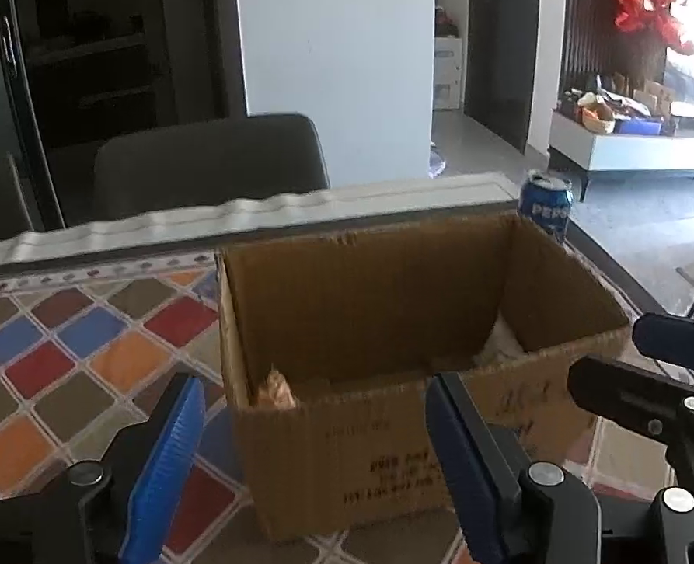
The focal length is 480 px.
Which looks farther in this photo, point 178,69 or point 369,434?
point 178,69

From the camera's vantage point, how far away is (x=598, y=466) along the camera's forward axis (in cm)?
33.0

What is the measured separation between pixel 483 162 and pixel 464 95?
1.092 m

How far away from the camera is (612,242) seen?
1987 millimetres

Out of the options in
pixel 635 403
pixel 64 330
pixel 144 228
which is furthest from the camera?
pixel 144 228

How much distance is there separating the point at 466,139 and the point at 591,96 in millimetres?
1069

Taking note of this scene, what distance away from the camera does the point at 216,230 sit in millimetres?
638

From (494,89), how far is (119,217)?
126.95 inches

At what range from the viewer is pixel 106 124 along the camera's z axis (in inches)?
115.45

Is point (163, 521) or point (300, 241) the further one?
point (300, 241)

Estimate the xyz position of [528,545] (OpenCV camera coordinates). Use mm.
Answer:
(30, 43, 66)

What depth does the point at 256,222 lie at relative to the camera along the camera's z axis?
0.650 m

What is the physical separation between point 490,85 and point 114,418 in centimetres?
355.1

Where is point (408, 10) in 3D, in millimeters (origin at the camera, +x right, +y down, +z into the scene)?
(198, -815, 1270)

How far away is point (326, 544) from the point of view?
11.50 inches

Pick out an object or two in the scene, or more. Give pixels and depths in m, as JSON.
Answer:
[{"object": "snack bag", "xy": [275, 392], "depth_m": 0.319}, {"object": "open cardboard box", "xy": [382, 454], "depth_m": 0.241}, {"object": "blue Pepsi can", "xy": [545, 202], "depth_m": 0.494}]

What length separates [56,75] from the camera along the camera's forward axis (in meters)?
2.632

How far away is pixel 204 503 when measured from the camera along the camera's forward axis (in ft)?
1.032
